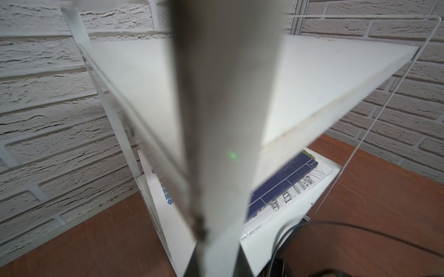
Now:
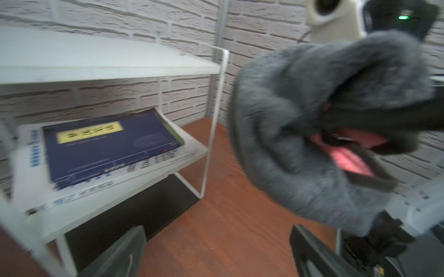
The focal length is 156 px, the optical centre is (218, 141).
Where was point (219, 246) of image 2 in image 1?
out of view
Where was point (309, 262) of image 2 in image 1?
on the gripper
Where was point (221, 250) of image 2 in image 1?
out of view
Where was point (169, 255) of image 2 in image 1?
out of view
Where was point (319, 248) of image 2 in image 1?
on the gripper
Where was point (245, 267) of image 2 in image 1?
out of view
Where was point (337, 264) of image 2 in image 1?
on the gripper
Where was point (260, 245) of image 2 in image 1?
out of view
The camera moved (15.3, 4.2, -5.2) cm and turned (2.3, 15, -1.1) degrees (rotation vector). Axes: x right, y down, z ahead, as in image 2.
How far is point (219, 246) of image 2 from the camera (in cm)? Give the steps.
In image 1: out of view, so can't triangulate
Depth ≈ 35.7 cm
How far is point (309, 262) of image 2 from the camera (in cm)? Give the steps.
In image 1: it moves with the camera, so can't triangulate
Depth ≈ 7.9 cm
